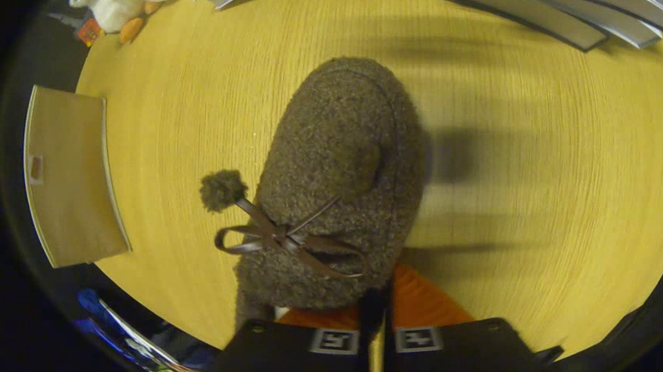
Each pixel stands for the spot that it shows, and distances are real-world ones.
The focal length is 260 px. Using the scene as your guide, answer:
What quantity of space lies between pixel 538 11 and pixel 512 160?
125mm

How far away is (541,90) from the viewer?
0.120 m

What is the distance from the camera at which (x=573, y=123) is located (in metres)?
0.116

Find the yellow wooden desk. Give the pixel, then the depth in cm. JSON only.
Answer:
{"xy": [556, 182], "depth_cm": 12.8}

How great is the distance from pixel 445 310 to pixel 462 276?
0.297 feet

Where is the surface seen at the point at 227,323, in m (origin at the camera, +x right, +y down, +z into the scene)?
(-0.131, 0.188, 0.246)

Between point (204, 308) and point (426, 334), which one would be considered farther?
point (204, 308)

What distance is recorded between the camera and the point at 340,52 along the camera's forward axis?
0.520 ft

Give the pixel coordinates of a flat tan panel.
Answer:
(70,179)

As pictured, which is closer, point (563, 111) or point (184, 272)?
point (563, 111)

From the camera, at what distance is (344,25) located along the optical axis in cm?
15.4

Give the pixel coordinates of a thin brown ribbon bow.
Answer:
(281, 241)

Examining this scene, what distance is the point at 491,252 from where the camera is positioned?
15.0 centimetres

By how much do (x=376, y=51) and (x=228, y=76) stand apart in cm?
12.4

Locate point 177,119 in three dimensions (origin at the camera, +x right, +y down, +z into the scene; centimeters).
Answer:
(-15.5, -6.8, 21.2)

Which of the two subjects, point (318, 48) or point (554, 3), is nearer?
point (554, 3)

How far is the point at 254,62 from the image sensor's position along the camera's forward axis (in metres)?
0.179

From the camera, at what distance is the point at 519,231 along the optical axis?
142mm

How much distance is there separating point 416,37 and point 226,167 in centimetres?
18.4

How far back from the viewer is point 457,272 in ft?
0.523
